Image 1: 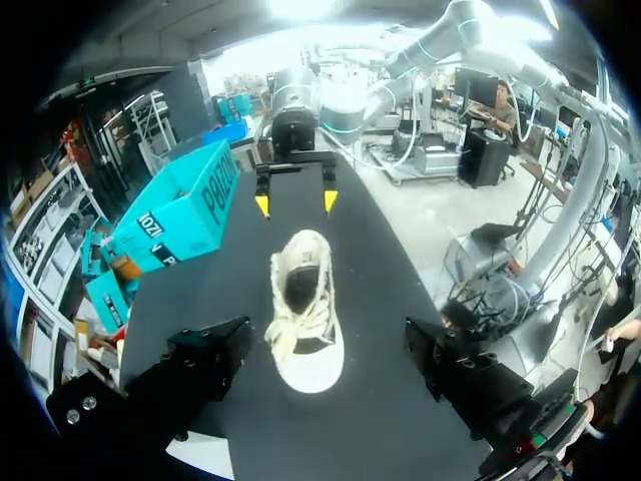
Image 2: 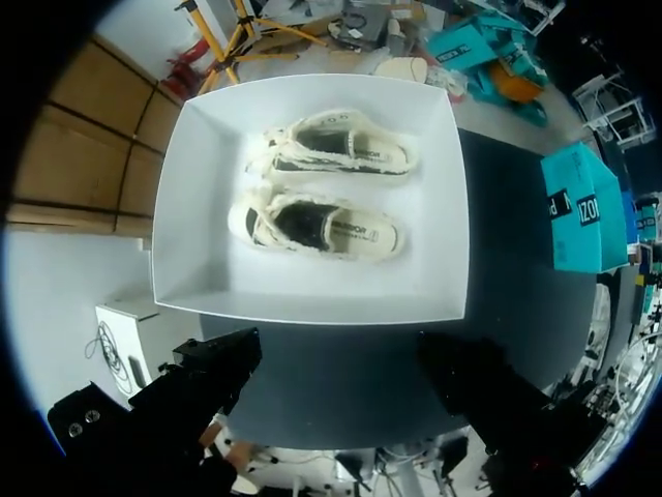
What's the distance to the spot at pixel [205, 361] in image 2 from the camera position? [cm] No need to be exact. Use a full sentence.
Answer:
The spot at pixel [205, 361] in image 2 sits 6 cm from the camera.
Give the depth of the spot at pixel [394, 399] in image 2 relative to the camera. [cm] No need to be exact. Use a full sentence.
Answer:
The camera sees the spot at pixel [394, 399] in image 2 at a depth of 35 cm.
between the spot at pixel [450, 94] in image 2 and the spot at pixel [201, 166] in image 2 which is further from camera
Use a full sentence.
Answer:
Of the spot at pixel [450, 94] in image 2 and the spot at pixel [201, 166] in image 2, the one sitting further away is the spot at pixel [450, 94] in image 2.
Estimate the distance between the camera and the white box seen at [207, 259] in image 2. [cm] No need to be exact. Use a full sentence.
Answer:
The distance from the camera to the white box seen at [207, 259] in image 2 is 34 cm.
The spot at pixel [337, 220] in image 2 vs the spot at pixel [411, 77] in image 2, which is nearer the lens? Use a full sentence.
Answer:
Weighing the spot at pixel [337, 220] in image 2 against the spot at pixel [411, 77] in image 2 for camera distance, the nearer is the spot at pixel [337, 220] in image 2.
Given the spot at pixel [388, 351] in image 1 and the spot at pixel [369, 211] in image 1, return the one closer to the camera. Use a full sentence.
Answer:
Of the spot at pixel [388, 351] in image 1 and the spot at pixel [369, 211] in image 1, the one in front from the camera's view is the spot at pixel [388, 351] in image 1.
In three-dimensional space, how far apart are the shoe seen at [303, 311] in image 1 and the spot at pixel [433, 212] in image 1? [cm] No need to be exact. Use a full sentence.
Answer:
Between the shoe seen at [303, 311] in image 1 and the spot at pixel [433, 212] in image 1, the distance is 160 cm.
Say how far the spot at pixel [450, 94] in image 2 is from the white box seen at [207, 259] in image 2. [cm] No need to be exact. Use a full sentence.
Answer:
The 3D distance between the spot at pixel [450, 94] in image 2 and the white box seen at [207, 259] in image 2 comes to 160 cm.
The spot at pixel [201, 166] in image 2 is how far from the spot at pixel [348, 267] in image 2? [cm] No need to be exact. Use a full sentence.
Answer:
Measured point to point, the spot at pixel [348, 267] in image 2 and the spot at pixel [201, 166] in image 2 are 30 cm apart.
